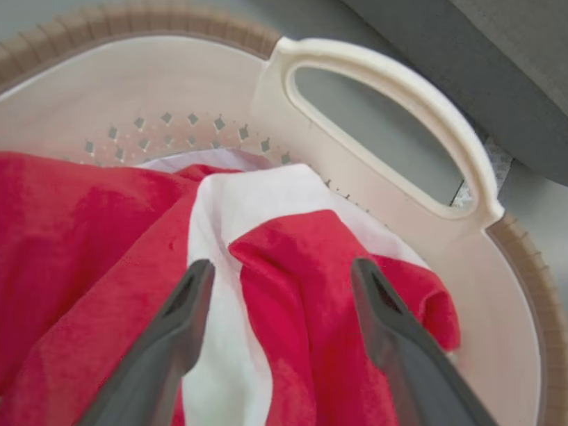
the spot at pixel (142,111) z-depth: 16.3cm.
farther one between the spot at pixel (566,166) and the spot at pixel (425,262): The spot at pixel (566,166).
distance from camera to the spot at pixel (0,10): 28.5cm.
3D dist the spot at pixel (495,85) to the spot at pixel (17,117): 34.4cm.
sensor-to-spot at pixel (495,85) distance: 30.4cm.
